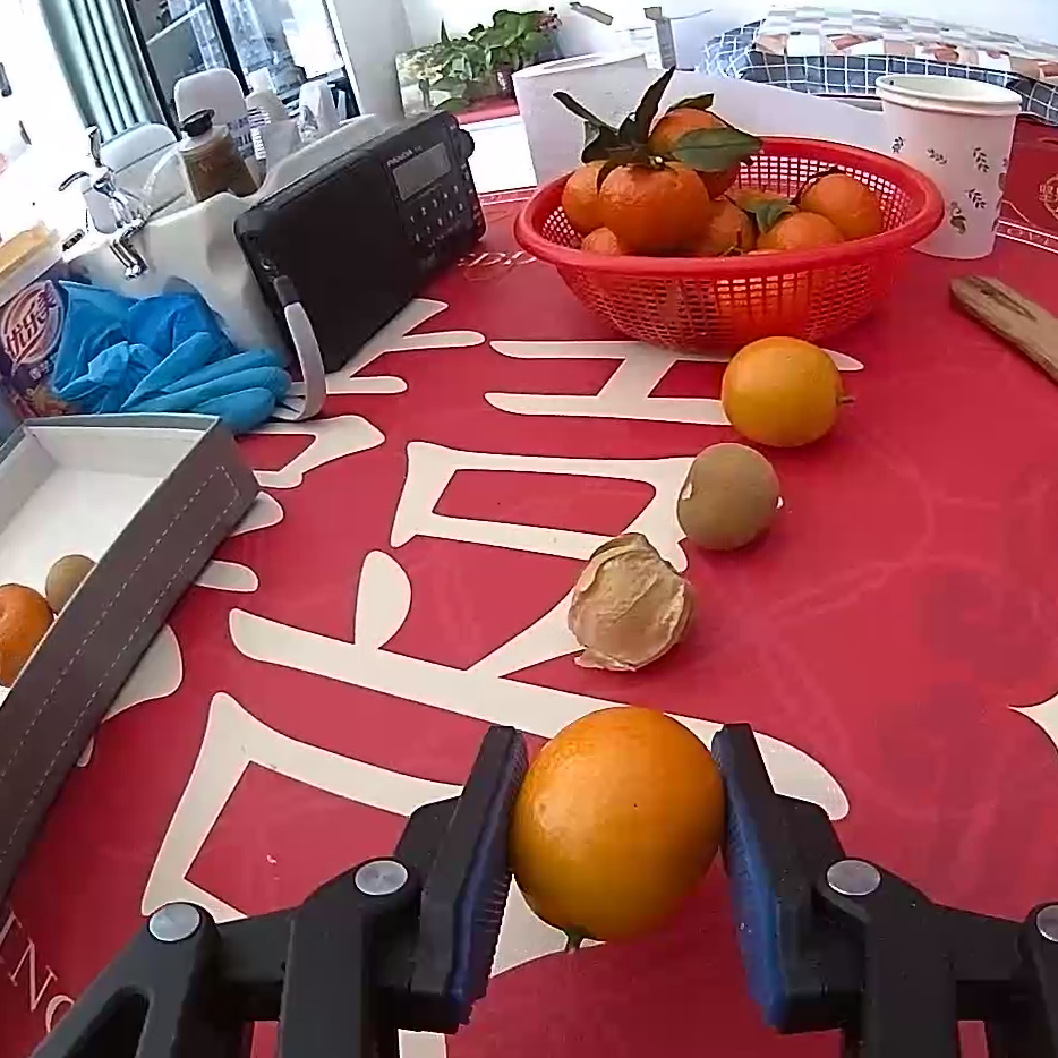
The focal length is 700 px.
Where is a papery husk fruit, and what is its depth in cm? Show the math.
Pixel: (630, 604)
Edges: (578, 652), (672, 563)
Span in the image = sqrt((672 - 578)^2 + (652 - 563)^2) = 129 px
Actual span ≈ 2.9 cm
Distance = focal length * actual span / span in the image = 700 * 2.9 / 129 = 15.7 cm
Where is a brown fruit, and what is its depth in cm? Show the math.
Pixel: (728, 496)
Edges: (729, 443), (729, 552)
Span in the image = 552 - 443 = 109 px
Actual span ≈ 2.8 cm
Distance = focal length * actual span / span in the image = 700 * 2.8 / 109 = 18.0 cm
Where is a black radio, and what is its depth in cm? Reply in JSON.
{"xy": [364, 233], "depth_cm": 29.0}
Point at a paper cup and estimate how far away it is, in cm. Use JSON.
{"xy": [947, 165], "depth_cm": 25.1}
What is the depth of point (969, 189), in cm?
25.7
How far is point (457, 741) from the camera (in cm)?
15.9
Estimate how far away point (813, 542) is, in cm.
18.2
